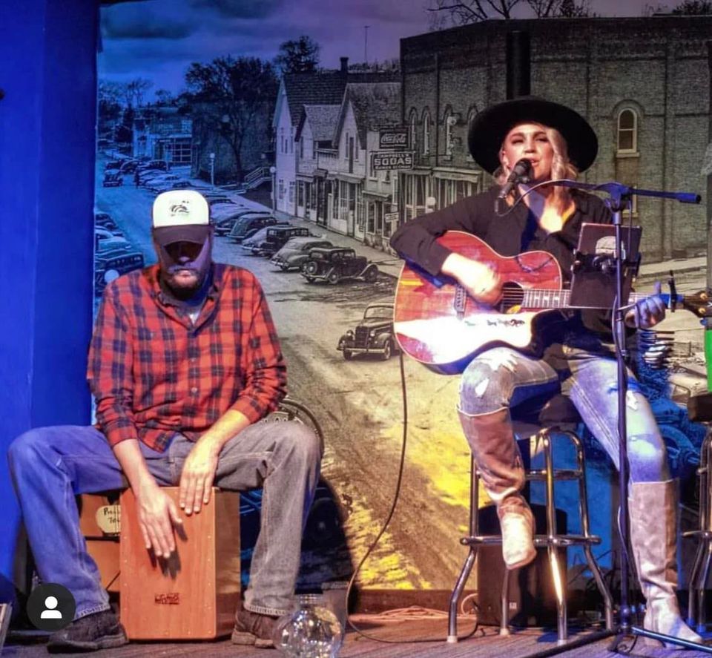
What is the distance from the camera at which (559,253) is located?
4.32 meters

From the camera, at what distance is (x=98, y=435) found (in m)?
4.16

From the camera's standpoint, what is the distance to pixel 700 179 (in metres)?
5.12

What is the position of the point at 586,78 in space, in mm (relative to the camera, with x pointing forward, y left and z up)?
(5191, -1009, 1098)

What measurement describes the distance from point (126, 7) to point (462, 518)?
273cm

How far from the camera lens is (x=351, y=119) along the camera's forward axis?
213 inches

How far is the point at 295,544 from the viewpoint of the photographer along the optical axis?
3936 mm

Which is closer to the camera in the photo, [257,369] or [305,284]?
[257,369]

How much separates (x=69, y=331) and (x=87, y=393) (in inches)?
12.1

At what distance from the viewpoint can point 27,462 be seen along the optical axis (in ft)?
13.0

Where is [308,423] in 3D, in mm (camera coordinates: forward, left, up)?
(5262, 209, -421)

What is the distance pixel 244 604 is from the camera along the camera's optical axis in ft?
12.9

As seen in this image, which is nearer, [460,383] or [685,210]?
[460,383]

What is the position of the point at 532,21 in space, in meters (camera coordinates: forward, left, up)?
(5.22, -0.78, 1.36)

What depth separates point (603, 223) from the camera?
13.9ft

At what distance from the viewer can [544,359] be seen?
424 centimetres

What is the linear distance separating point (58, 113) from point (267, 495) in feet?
6.42

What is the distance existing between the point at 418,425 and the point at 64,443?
1689 millimetres

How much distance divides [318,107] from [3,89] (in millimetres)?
1419

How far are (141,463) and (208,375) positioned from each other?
1.42ft
